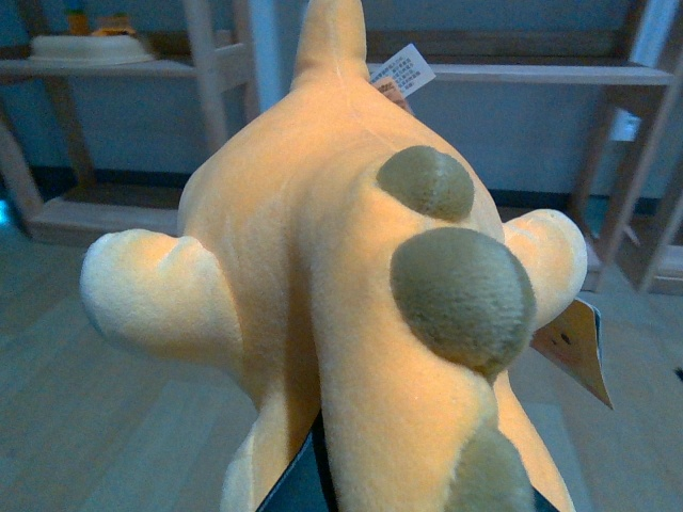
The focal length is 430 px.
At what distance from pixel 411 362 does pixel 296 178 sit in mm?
70

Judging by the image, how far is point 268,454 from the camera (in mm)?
106

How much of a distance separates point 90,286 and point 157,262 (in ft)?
0.066

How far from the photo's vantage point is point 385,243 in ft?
0.221

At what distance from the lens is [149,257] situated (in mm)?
127

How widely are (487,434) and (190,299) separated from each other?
0.288 feet

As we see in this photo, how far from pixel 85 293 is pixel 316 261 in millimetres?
84

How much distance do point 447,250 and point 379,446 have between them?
30 mm

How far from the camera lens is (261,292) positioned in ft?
0.345

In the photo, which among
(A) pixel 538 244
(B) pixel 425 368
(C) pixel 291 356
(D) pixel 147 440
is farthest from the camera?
(D) pixel 147 440

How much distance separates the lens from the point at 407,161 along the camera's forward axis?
7.5cm

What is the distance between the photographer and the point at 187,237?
13.1 cm

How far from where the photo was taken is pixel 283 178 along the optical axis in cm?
11.8

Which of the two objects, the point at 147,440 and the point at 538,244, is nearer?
the point at 538,244

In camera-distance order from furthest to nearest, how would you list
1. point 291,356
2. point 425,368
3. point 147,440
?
point 147,440, point 291,356, point 425,368

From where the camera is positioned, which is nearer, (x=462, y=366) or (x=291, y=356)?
(x=462, y=366)

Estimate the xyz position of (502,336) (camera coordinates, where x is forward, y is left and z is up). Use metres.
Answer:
(0.060, -0.023, -0.011)

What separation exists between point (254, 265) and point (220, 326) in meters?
0.019

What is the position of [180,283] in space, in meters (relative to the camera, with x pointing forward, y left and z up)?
(0.120, 0.045, -0.006)

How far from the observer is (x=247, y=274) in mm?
107

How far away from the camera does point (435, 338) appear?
0.060 metres

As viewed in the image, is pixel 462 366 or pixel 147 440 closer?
pixel 462 366

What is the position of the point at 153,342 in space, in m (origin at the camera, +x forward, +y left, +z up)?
(0.122, 0.055, -0.024)
